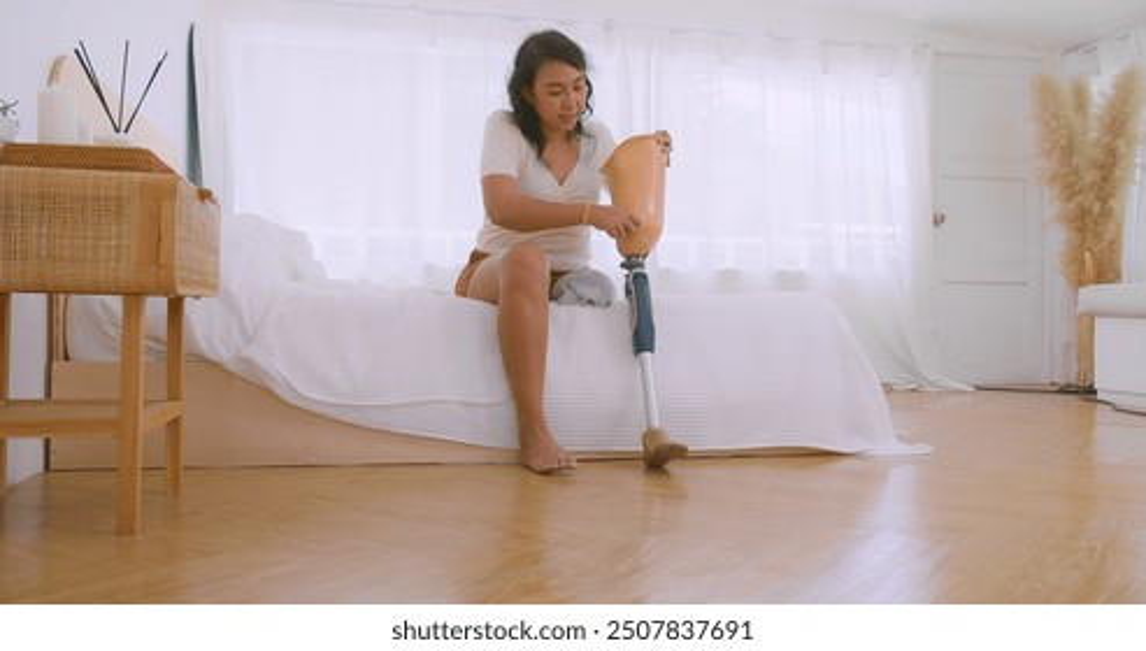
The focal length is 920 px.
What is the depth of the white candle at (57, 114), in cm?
136.3
